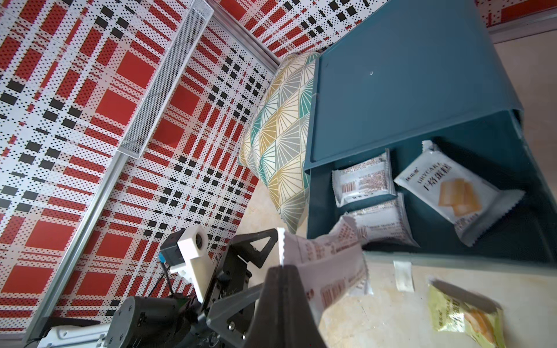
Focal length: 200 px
1. Please verify whether the lens is less than 300 mm from the spot at pixel 144,136. Reply YES or NO.
NO
2. Tell me the distance from the viewpoint to the spot at pixel 222,82.
702 mm
3. What's the 3D distance the spot at pixel 279,199 to the spot at pixel 222,82?
484 mm
